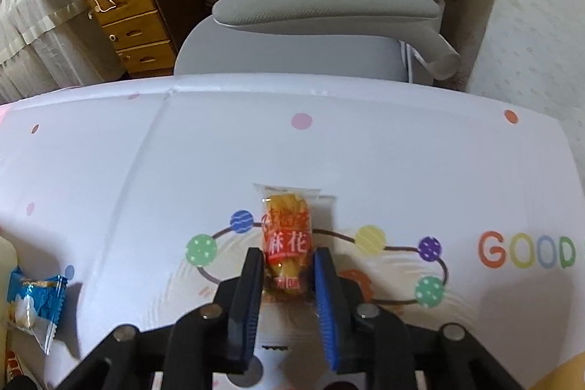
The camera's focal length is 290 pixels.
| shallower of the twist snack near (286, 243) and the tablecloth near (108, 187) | twist snack |
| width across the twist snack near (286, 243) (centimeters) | 2.1 |
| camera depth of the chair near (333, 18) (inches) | 8.7 |
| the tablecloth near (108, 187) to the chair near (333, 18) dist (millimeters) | 225 |
